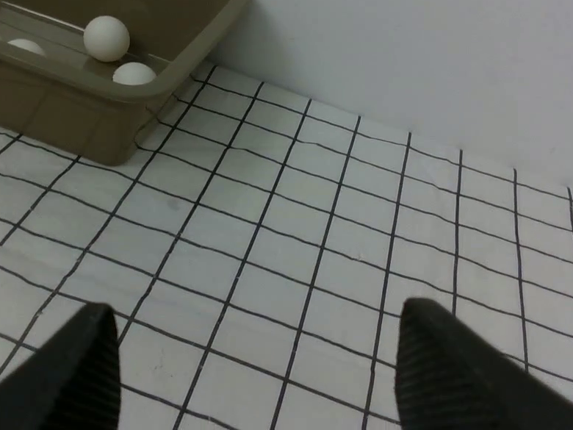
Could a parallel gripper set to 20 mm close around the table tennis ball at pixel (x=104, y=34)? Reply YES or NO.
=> NO
